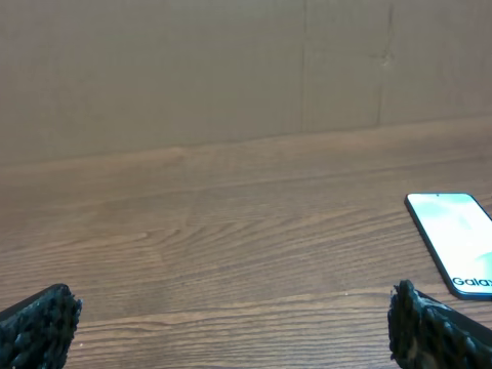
<question>How far should the hand move laterally to line up with the phone at (486, 270)? Answer in a sentence.</question>
<answer>The left-right offset of the phone at (486, 270) with respect to the end effector is 23.0 cm right.</answer>
<question>how far do the fingers have to go forward to get to the phone at (486, 270)
Answer in a sentence.</question>
<answer>Along where the gripper points, the separation between its tips and the phone at (486, 270) is 16.9 cm.</answer>
